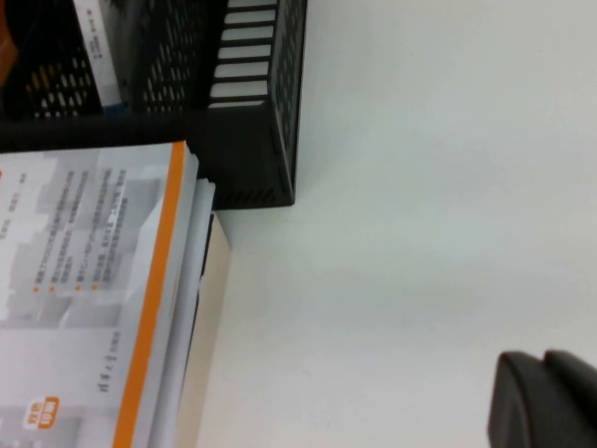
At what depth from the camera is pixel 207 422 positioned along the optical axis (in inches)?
12.89

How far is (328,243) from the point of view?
388 mm

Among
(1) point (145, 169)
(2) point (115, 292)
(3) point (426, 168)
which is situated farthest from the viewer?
(3) point (426, 168)

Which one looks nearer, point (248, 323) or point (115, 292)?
point (115, 292)

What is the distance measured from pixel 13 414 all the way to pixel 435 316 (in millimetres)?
225

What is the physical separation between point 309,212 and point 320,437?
149 mm

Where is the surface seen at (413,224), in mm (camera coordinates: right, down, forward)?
(74, 0, 390)

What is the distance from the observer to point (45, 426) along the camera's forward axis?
0.850 ft

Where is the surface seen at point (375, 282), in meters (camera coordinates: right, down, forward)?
(0.047, 0.036, 0.367)

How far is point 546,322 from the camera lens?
34.3 centimetres

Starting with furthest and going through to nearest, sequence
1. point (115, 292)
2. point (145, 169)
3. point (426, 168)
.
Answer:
point (426, 168) → point (145, 169) → point (115, 292)

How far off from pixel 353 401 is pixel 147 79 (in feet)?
0.75

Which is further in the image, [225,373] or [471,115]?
[471,115]

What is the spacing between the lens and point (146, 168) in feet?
1.12

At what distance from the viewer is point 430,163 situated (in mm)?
419

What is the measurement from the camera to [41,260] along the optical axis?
1.026 feet

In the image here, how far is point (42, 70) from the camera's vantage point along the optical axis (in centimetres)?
41.0

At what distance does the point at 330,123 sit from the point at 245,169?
10.3cm

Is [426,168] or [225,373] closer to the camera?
[225,373]

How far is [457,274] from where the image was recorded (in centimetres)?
36.6

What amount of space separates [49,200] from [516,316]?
273mm

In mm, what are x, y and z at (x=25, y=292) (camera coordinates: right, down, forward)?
(-138, 35, 302)

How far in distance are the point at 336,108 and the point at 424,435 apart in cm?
25.0
